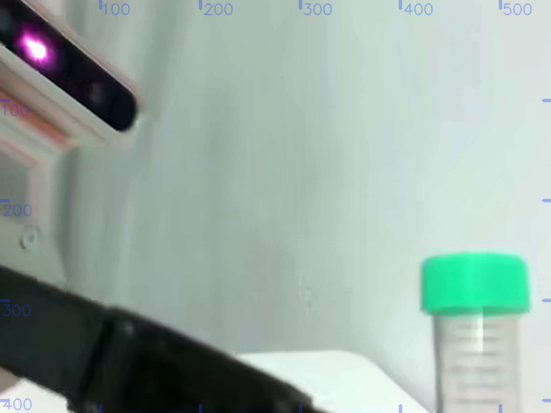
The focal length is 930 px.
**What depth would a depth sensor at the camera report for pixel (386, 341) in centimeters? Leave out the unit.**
75.5

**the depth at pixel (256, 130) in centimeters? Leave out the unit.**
96.2

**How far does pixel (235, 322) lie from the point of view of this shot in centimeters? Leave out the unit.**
100.1

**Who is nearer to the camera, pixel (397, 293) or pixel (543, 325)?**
pixel (543, 325)

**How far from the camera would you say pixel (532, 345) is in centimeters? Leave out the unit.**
61.0

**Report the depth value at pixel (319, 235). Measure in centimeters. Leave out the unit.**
84.8

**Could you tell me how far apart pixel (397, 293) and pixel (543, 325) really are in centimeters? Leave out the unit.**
16.0

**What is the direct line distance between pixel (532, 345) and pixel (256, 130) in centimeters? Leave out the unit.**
43.1

